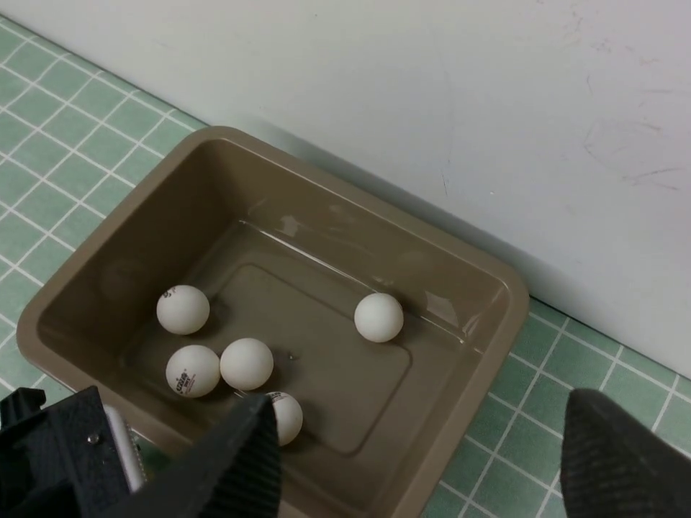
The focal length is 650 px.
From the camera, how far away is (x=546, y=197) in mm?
421

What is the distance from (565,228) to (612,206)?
5.2 cm

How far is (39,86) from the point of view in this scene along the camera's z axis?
2.408 ft

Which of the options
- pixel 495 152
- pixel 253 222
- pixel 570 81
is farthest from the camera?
pixel 253 222

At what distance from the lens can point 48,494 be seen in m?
0.36

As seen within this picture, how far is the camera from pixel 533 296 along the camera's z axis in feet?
1.78

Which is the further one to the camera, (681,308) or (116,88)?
(116,88)

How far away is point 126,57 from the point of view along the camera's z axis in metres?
0.66

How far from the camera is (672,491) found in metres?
0.08

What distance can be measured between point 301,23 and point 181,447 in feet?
0.93

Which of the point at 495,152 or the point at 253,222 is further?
the point at 253,222

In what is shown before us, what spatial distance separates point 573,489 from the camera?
0.354 feet

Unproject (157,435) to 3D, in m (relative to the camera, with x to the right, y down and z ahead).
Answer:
(-0.120, 0.114, 0.431)

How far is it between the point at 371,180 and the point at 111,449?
0.966 ft

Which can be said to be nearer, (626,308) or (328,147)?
(626,308)

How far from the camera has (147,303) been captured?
22.08 inches

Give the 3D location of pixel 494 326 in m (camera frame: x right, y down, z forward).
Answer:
(0.107, 0.049, 0.462)

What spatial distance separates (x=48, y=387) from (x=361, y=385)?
25.6cm

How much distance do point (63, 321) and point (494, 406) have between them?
32.9 cm

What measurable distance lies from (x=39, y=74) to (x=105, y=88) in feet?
0.27

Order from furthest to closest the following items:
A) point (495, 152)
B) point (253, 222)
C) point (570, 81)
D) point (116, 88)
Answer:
point (116, 88) → point (253, 222) → point (495, 152) → point (570, 81)

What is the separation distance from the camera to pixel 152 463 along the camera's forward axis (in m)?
0.49

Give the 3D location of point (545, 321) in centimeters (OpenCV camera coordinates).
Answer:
(16.7, 5.3, 53.3)
